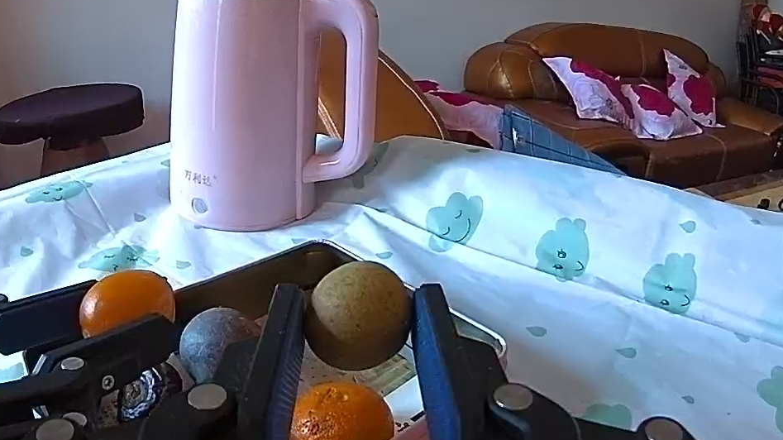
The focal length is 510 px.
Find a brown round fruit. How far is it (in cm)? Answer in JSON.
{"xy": [358, 314], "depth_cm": 11.0}
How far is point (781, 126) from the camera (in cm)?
234.7
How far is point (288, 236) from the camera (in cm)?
42.3
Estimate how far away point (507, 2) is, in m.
2.552
